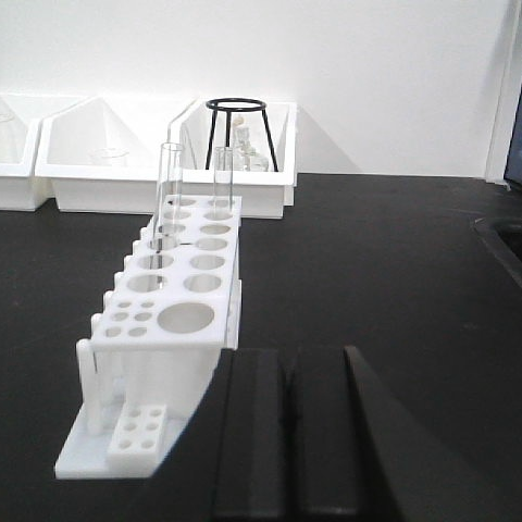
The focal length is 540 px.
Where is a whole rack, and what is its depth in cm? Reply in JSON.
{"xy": [172, 317], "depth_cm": 30.3}
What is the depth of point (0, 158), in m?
0.731
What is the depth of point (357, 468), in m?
0.079
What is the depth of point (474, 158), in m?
0.858
